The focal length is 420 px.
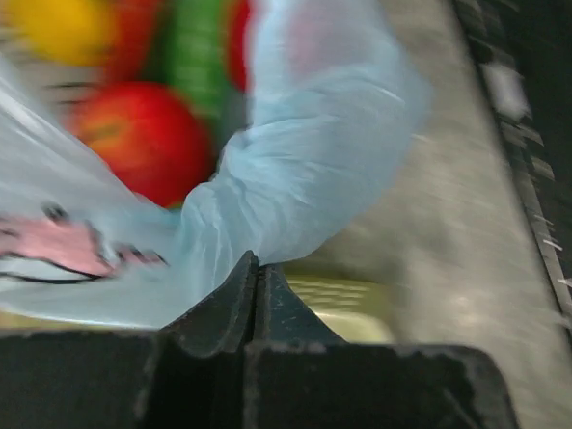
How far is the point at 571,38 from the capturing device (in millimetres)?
226

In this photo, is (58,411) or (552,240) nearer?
(58,411)

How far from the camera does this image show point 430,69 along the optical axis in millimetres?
256

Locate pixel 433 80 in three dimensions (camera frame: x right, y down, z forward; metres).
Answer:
(0.091, -0.082, 0.257)

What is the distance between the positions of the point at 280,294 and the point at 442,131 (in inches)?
7.78

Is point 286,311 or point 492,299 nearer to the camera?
point 286,311

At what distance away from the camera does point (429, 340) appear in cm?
28.3

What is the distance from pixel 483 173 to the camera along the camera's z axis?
255 millimetres

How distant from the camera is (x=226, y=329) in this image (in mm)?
82

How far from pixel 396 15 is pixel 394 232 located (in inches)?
5.42

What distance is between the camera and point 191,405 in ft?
0.15

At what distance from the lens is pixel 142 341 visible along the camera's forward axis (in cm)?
3.4

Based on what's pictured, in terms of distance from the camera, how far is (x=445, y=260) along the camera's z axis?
27.1 cm

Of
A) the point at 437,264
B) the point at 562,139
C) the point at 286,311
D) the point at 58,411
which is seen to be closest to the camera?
the point at 58,411

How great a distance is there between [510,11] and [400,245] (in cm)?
15.2

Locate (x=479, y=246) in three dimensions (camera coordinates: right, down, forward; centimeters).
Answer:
(12.1, 2.0, 26.2)

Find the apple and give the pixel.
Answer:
(147,140)

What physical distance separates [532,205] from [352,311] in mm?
129
